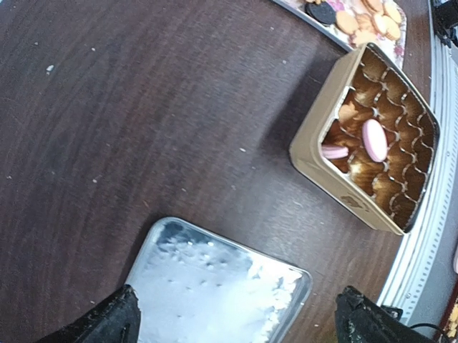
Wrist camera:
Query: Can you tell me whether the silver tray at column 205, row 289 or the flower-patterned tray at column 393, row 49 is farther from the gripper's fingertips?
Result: The flower-patterned tray
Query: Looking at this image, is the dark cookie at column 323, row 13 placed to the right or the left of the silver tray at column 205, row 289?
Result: Right
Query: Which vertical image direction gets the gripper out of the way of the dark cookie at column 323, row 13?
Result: Down
